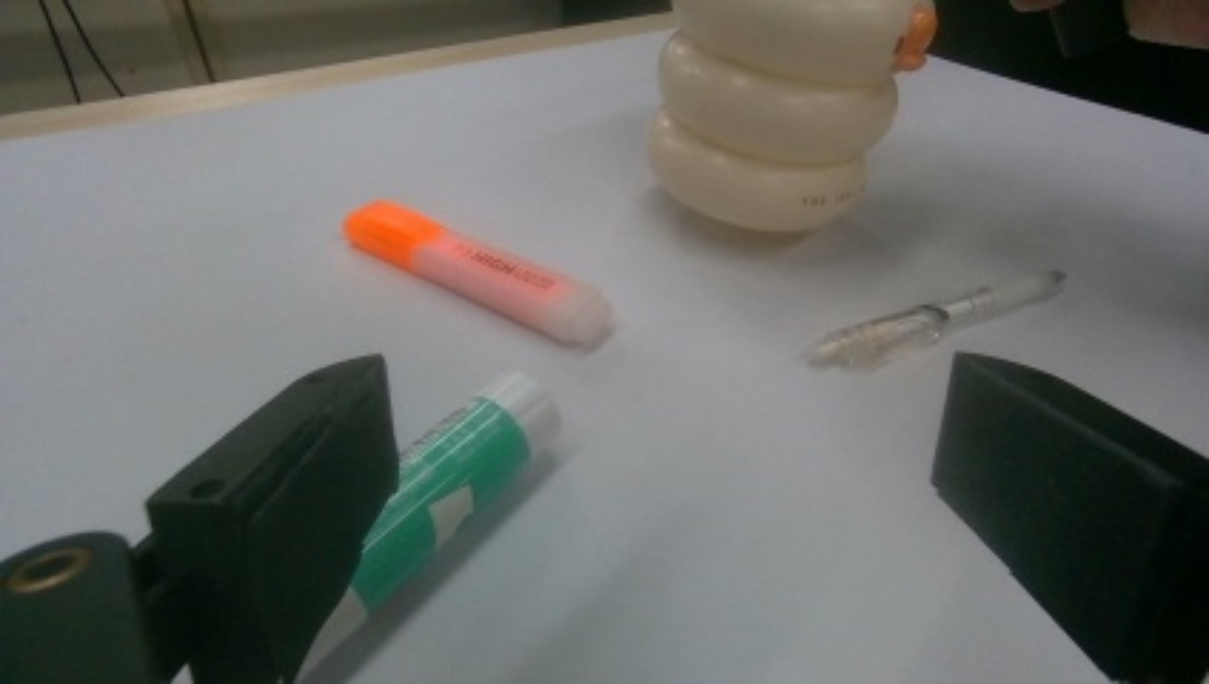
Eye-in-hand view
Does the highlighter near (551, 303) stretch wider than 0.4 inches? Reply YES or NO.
YES
